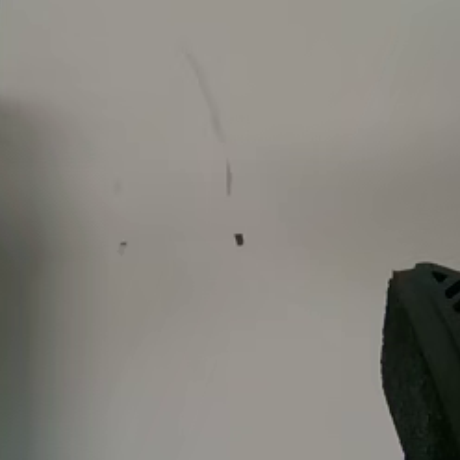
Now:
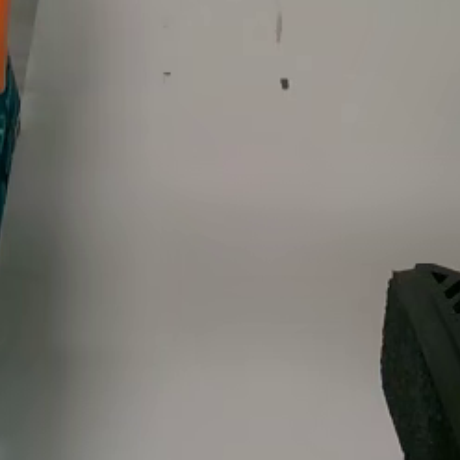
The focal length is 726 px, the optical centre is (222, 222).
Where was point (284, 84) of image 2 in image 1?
[239, 240]
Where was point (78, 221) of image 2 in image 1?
[48, 416]
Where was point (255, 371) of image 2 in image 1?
out of view
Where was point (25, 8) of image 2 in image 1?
out of view
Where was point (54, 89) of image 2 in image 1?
[11, 272]
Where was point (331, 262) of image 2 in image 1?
[301, 432]
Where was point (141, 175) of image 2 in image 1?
[105, 357]
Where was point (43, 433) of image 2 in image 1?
out of view
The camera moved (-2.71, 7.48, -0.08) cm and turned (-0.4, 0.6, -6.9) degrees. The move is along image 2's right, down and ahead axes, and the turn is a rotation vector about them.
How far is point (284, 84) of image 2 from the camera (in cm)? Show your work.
In image 1: (239, 240)
Lens distortion: small
Without the rotation = (239, 240) rotated by (0.4, -0.6, 6.9) degrees = (229, 236)
Disparity in y = 236 - 84 = 152 px
Pixels from centre = 236 - 222 = 14 px
Depth = (focal length * move down - pixels from centre * move ahead) / disparity = (726 * 7.48 - 14 * (-0.08)) / 152 = (5430.48 - (-1.12)) / 152 = 5431.6 / 152 = 35.7 cm
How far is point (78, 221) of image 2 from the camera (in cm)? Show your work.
In image 1: (48, 416)
Lens distortion: small
Without the rotation = (48, 416) rotated by (0.4, -0.6, 6.9) degrees = (18, 388)
Disparity in y = 388 - 221 = 167 px
Pixels from centre = 388 - 222 = 166 px
Depth = (focal length * move down - pixels from centre * move ahead) / disparity = (726 * 7.48 - 166 * (-0.08)) / 167 = (5430.48 - (-13.28)) / 167 = 5443.76 / 167 = 32.6 cm
